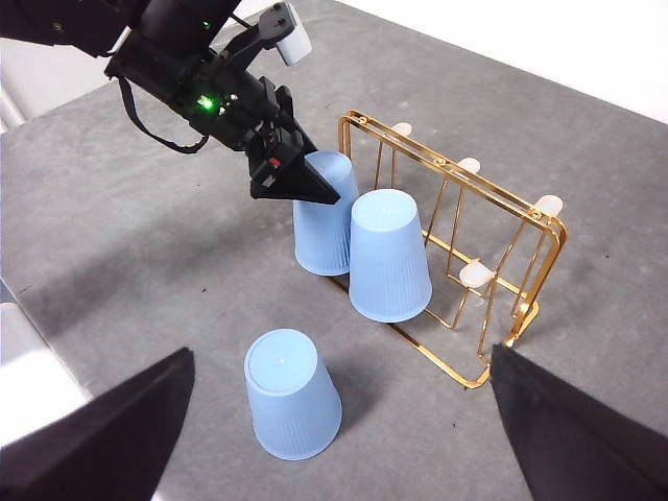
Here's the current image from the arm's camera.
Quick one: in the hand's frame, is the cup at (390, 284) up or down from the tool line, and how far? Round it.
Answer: Down: 11 cm.
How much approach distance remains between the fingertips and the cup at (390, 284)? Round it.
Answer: 27 cm.
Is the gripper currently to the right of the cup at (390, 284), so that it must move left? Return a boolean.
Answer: False
